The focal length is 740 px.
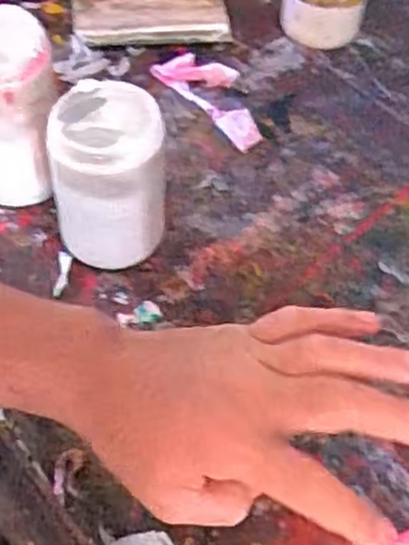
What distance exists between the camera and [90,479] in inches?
22.19

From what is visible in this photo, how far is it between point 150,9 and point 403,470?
61.1 centimetres

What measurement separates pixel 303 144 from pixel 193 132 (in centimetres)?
11.9

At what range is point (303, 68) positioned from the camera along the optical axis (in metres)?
0.861

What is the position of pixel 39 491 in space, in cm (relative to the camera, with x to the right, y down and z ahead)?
(-11.9, 15.6, 54.0)

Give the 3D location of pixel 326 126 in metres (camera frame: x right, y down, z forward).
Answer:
(0.134, -0.162, 0.804)

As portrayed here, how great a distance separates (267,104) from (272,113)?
0.014m

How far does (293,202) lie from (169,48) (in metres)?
0.276

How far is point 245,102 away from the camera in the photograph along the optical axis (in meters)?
0.814

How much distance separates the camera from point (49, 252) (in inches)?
26.92

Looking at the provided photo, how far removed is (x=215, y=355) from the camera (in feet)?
1.279

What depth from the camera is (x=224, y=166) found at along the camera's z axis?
0.754 meters

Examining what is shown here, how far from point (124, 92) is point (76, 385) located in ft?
0.989

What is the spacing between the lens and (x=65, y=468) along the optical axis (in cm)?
57.6

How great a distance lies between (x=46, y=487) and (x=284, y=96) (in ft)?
1.632

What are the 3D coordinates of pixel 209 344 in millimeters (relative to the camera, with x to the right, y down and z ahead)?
(2, 38, 399)

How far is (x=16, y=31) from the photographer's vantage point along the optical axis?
0.637 meters

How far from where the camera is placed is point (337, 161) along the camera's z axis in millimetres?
773
